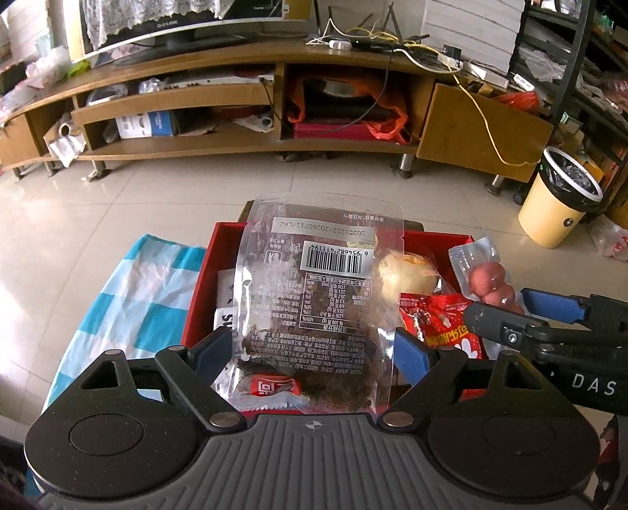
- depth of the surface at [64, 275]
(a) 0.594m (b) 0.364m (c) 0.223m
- a
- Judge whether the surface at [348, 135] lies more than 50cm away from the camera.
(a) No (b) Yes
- b
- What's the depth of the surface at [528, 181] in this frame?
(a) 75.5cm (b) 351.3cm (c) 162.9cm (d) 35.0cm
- a
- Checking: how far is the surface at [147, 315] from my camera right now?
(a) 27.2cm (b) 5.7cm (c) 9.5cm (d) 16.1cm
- a
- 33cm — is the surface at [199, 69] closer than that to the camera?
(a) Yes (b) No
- b
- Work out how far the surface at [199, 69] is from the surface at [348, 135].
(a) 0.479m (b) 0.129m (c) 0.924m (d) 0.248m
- a
